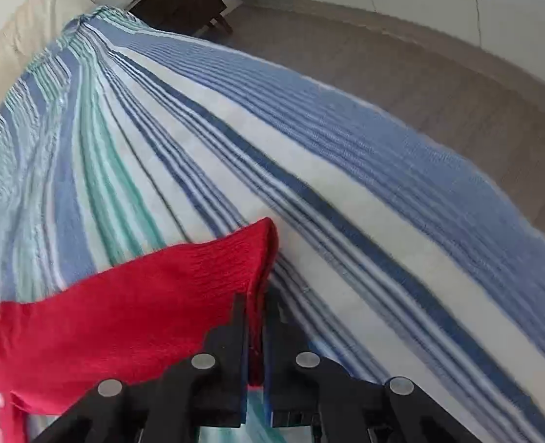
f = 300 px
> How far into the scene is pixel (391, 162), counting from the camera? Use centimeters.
Roughly 12.3 cm from the viewpoint.
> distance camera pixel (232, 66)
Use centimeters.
Depth: 20.8 cm.
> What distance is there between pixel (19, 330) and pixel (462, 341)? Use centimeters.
The distance is about 35.4 cm.
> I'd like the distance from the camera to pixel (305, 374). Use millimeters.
Close to 73 mm.
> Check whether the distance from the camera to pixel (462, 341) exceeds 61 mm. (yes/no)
Yes
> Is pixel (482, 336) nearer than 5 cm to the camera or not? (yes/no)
No
